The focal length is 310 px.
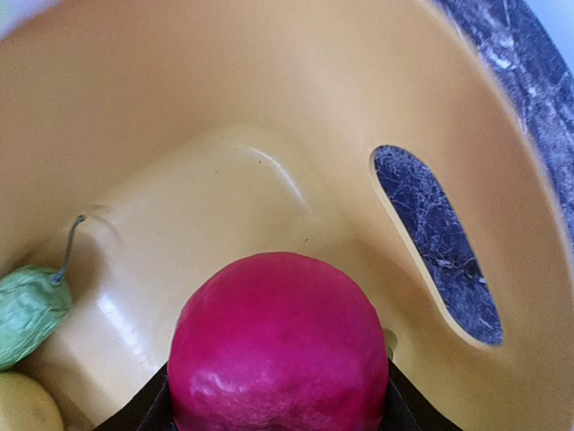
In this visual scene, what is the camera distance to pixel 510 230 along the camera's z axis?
0.186 ft

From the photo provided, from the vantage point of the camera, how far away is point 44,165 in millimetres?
82

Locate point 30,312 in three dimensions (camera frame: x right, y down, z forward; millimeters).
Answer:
(-119, 46, 109)

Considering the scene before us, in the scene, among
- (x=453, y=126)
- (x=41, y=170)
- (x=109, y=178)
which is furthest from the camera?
(x=109, y=178)

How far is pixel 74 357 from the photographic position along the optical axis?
0.147 m

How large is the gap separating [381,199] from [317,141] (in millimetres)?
33

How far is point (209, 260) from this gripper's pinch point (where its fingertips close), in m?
0.074

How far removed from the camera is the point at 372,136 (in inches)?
3.23

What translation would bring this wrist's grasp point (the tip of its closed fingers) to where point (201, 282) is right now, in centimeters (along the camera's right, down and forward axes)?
(-4.0, -1.8, 5.8)

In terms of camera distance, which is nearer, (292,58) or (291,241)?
(292,58)

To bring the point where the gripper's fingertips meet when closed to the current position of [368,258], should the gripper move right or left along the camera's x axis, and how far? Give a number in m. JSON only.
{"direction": "right", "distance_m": 0.043}

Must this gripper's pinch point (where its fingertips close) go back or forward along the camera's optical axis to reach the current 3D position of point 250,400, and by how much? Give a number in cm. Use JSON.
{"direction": "back", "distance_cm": 3.4}

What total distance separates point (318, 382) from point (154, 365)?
128mm

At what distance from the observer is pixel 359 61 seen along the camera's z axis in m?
0.061

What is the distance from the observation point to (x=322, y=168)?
0.133 metres

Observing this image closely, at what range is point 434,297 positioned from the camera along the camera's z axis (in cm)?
10.4

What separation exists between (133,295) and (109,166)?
0.240 feet

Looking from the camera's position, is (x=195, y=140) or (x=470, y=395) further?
(x=195, y=140)

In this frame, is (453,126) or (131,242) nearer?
(453,126)

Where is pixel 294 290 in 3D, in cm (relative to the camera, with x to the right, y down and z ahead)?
(0.4, 1.8, 7.5)

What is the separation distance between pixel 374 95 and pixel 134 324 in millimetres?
158

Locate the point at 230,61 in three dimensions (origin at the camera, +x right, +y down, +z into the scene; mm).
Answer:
(-14, -46, 82)

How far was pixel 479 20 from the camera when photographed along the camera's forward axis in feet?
0.545

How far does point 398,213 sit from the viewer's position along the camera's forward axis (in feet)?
0.536

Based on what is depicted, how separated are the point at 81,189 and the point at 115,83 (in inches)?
2.47

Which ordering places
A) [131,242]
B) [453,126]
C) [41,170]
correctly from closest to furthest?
[453,126] → [41,170] → [131,242]

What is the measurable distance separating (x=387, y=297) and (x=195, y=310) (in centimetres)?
10.9
